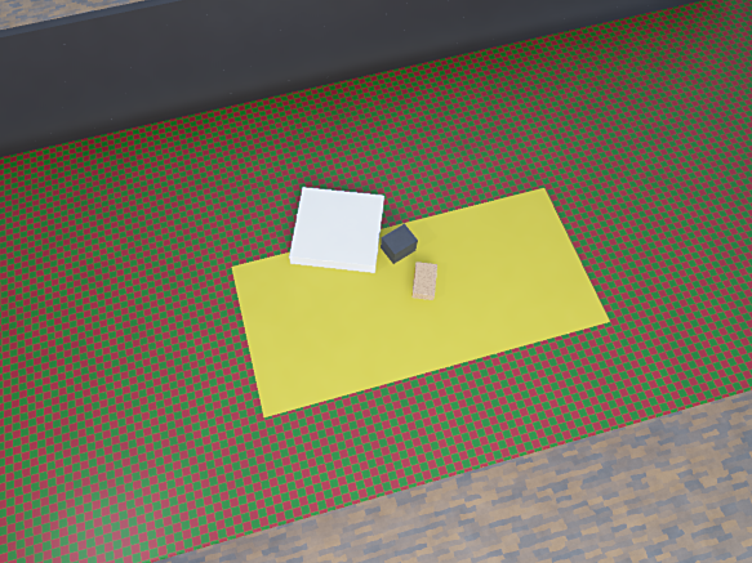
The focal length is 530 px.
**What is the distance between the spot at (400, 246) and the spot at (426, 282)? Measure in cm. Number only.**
8.4

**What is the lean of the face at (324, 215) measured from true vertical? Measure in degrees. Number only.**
90

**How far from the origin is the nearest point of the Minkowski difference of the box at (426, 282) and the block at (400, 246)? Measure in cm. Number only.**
2.7

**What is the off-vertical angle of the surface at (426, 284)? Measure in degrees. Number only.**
90

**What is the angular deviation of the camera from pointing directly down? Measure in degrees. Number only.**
24

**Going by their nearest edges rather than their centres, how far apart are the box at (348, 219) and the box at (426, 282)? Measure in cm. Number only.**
7.7

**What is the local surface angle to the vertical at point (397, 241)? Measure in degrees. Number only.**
89

